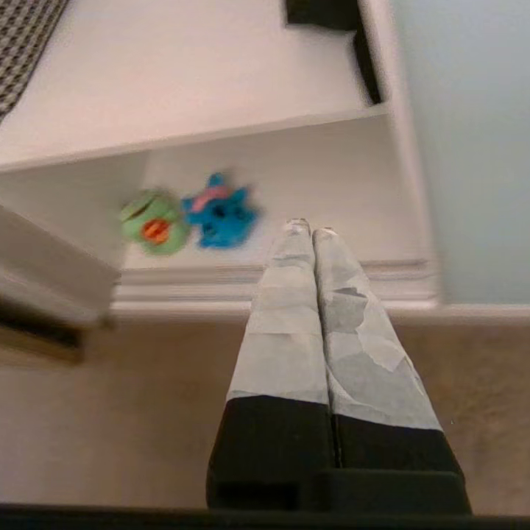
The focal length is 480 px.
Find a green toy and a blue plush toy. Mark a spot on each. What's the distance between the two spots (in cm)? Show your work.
Green toy: at (156, 227), depth ~ 109.7 cm
Blue plush toy: at (218, 212), depth ~ 103.0 cm
Offset in the image plane ~ 15.3 cm
Depth offset = 109.7 - 103.0 = 6.7 cm
Total distance = sqrt(offset in the image plane**2 + depth offset**2) = sqrt(15.3**2 + 6.7**2) = 16.7 cm
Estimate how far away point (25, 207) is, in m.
0.93
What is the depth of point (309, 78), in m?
0.58
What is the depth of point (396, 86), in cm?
38.5
